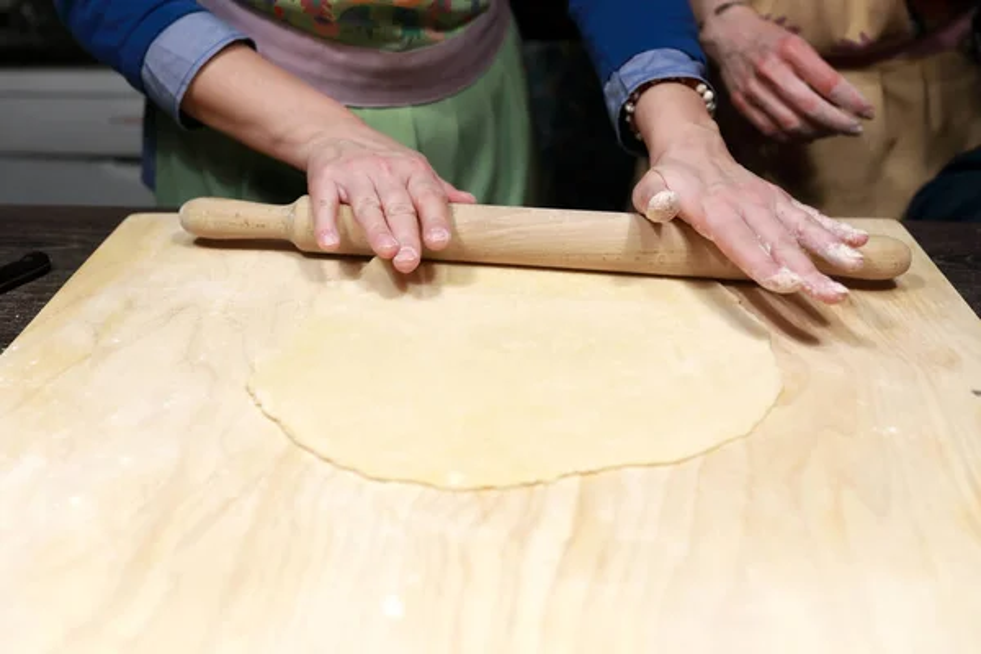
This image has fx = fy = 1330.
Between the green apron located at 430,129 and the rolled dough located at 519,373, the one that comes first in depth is the rolled dough.
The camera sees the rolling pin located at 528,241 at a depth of 884 millimeters.
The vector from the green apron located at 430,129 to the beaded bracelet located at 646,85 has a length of 178 millimeters.
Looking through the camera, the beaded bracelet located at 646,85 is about 992 millimeters away.
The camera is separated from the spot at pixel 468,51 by 1063 millimeters.
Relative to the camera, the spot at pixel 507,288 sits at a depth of 882 millimeters.
